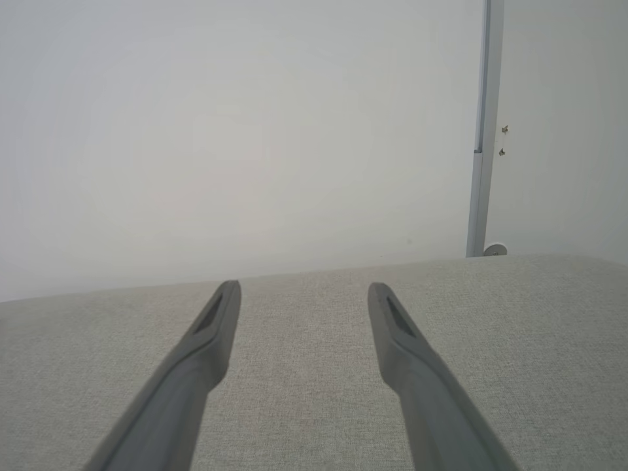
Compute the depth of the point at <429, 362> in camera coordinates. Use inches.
The depth of the point at <429, 362> is 3.0 inches.
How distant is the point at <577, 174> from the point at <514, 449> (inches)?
The actual distance between the point at <514, 449> and the point at <577, 174> is close to 21.8 inches.
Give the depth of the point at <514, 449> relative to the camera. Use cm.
The camera sees the point at <514, 449> at a depth of 20.8 centimeters.
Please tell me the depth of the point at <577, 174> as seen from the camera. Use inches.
The depth of the point at <577, 174> is 22.8 inches.
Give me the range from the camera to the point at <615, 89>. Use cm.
The distance from the camera to the point at <615, 89> is 51.7 centimeters.
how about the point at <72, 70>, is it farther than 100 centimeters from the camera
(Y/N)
N.
